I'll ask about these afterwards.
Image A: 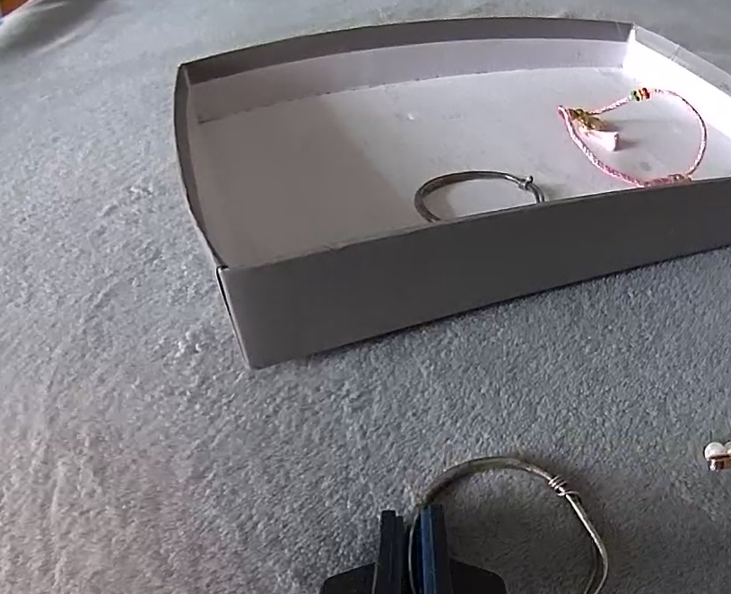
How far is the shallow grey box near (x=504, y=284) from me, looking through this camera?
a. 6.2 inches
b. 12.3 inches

a

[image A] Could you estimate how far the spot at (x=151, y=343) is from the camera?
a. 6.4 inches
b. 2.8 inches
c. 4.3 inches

a

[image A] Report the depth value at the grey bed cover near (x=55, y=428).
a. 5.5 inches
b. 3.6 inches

a

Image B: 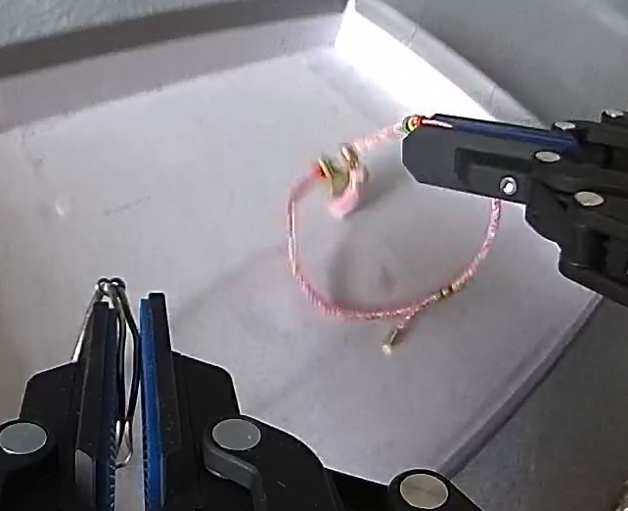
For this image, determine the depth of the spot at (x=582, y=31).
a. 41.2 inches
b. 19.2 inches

b

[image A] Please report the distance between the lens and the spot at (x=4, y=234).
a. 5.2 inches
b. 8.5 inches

b

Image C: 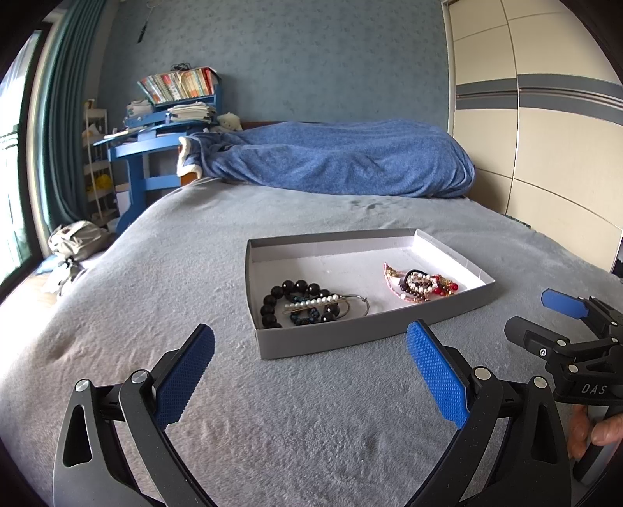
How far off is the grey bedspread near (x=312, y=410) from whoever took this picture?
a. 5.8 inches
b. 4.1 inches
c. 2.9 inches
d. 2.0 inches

a

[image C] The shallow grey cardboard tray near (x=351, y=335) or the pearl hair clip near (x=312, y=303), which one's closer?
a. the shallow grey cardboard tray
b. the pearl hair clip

a

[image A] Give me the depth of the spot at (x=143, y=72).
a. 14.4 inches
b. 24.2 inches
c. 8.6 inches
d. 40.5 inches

a

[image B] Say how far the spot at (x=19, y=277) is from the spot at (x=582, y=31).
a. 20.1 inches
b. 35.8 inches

a

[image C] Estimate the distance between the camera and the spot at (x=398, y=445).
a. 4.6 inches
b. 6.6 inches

a

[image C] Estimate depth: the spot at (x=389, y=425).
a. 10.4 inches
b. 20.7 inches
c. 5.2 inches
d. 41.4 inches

c

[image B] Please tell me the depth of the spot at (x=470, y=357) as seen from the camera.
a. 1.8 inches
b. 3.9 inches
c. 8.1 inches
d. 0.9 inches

c

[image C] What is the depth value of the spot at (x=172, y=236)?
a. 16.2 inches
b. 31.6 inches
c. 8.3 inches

a

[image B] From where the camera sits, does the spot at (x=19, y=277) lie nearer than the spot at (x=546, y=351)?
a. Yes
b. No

a

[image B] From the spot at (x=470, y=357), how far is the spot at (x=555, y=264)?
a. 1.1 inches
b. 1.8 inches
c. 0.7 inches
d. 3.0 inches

d

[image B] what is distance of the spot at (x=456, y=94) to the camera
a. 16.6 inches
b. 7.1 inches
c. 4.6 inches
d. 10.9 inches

d

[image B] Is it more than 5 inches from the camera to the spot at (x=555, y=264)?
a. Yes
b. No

a

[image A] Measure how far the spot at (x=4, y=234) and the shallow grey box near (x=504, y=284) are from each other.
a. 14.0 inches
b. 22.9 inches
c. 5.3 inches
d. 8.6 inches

d

